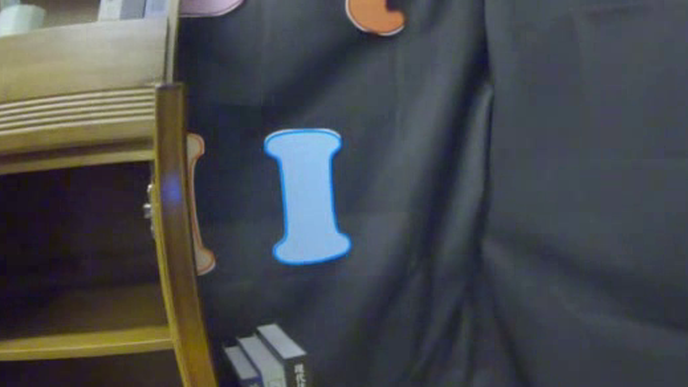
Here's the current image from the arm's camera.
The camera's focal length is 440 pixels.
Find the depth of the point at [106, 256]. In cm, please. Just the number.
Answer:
34.7
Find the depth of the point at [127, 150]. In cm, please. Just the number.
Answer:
19.0
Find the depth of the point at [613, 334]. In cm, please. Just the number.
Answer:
34.4
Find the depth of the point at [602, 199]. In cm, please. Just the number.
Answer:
37.3
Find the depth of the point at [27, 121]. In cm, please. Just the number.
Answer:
16.4
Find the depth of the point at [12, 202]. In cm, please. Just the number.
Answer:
30.7
